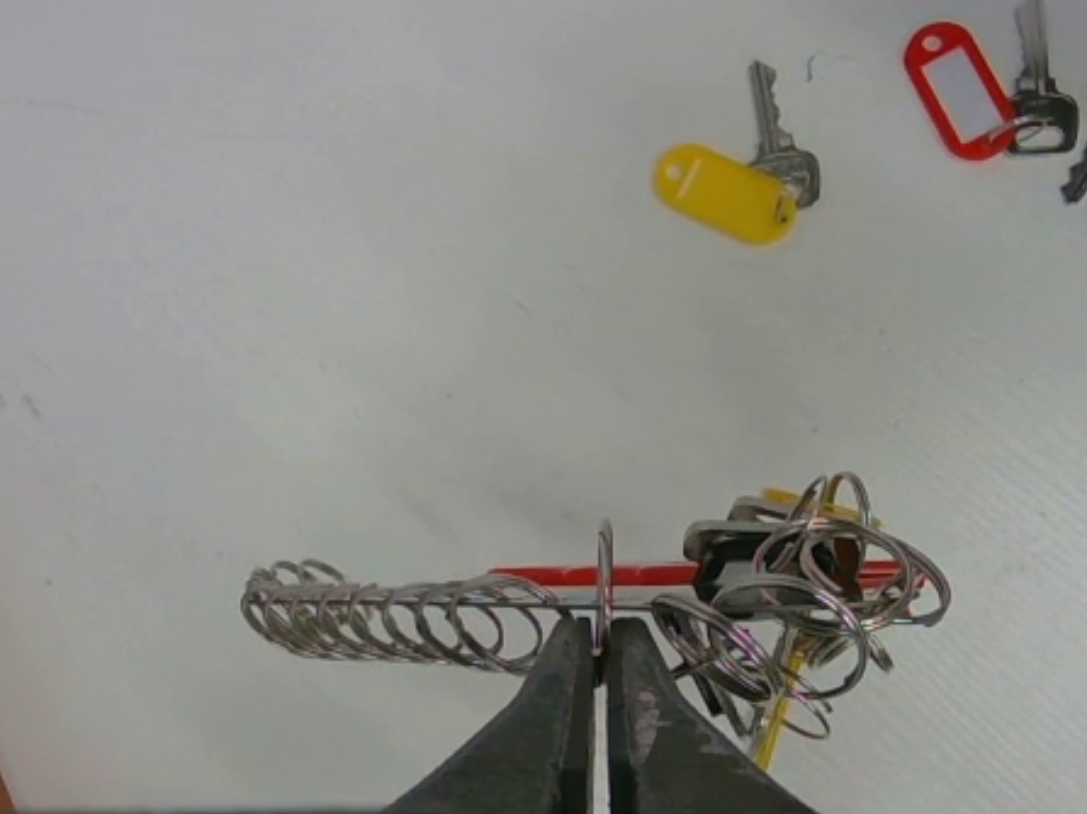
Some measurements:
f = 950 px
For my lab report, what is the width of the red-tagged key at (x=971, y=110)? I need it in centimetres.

roughly 2.3 cm

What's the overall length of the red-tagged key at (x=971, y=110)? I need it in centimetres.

roughly 4.8 cm

